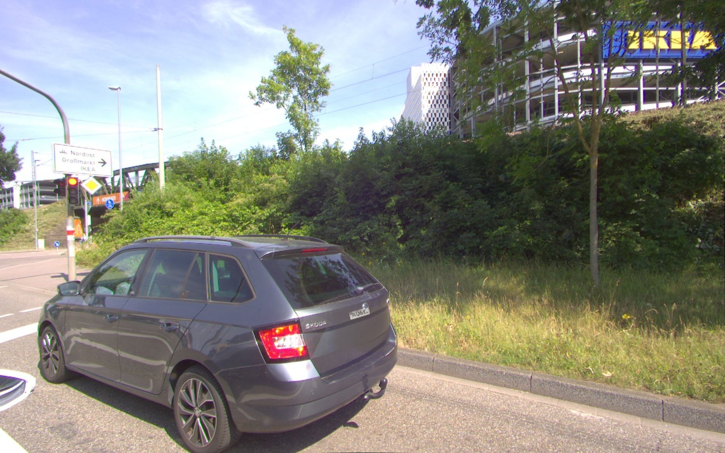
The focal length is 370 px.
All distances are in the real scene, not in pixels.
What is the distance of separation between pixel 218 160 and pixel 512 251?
67.3ft

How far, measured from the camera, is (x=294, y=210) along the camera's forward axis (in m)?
13.3

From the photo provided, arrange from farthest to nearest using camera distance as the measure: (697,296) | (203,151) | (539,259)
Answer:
(203,151) > (539,259) > (697,296)

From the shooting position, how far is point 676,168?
10941 millimetres

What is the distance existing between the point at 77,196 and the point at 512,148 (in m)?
59.2

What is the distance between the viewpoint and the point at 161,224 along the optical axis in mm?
15832

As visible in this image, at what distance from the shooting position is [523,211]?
10.4 m

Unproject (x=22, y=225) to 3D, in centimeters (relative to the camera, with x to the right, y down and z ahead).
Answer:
(-4233, -100, 4610)

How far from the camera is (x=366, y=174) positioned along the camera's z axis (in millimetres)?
11102

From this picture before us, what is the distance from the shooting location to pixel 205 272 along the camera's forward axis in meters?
2.69

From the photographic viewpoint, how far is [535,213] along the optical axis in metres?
10.3

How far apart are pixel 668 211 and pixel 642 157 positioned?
70.0 inches

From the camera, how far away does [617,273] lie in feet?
27.2

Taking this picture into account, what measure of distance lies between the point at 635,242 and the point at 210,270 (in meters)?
9.47

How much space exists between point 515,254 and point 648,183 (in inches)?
162

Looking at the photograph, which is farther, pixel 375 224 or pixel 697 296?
pixel 375 224

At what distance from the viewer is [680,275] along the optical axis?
8.07m

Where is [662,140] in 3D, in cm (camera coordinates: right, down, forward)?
(975, -292, 1207)

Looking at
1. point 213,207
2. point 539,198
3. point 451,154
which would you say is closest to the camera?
point 539,198

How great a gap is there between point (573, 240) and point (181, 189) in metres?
16.5

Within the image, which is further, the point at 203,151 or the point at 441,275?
the point at 203,151

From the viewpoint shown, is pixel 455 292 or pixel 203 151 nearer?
pixel 455 292

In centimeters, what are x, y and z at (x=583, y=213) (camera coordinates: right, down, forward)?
(622, -54, 1045)
